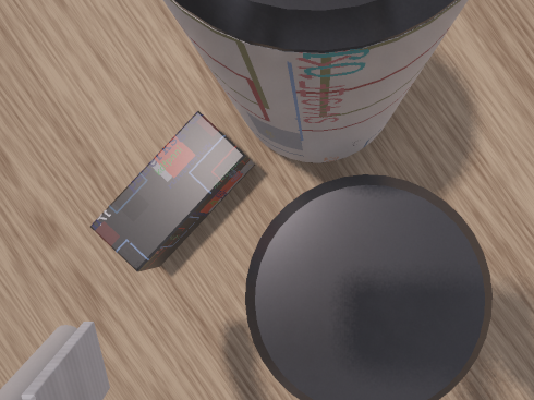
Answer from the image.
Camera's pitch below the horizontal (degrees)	83 deg
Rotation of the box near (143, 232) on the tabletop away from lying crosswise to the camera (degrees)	47 deg
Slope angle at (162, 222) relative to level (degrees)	0 deg
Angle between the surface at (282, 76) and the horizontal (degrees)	90 deg
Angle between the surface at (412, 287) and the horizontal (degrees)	0 deg
